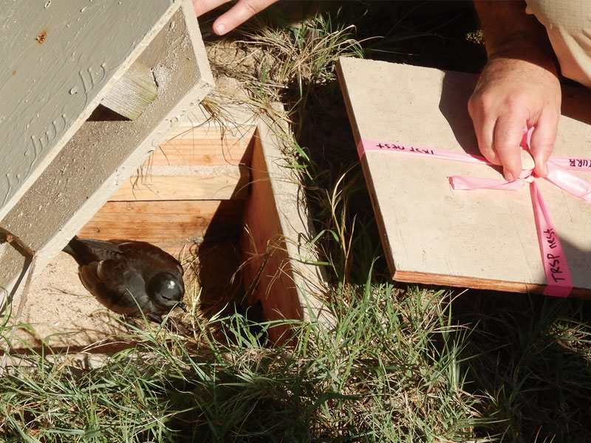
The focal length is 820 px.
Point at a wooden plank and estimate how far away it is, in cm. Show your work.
Pixel: (278, 240)
Opposite edges: (263, 120), (283, 342)
Size in the image = sqrt((283 - 263)^2 + (342 - 120)^2) = 223 px
Real size ≈ 34.0 cm
Depth = focal length * real size / size in the image = 820 * 34.0 / 223 = 125.0 cm
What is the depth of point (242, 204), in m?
1.445
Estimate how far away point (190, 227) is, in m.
1.474
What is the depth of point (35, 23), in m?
1.026
